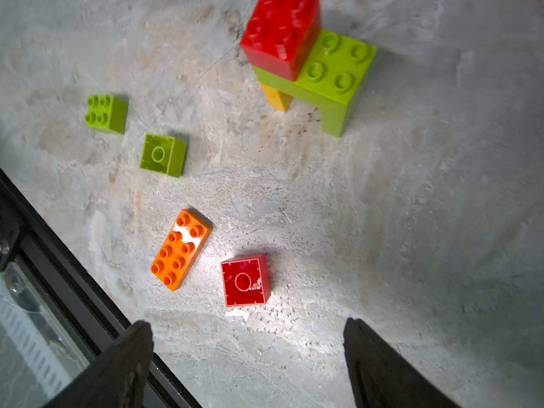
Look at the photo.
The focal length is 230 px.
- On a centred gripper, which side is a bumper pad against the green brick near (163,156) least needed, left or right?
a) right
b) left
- a
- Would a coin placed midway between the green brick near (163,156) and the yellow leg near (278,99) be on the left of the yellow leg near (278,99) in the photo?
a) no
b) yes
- b
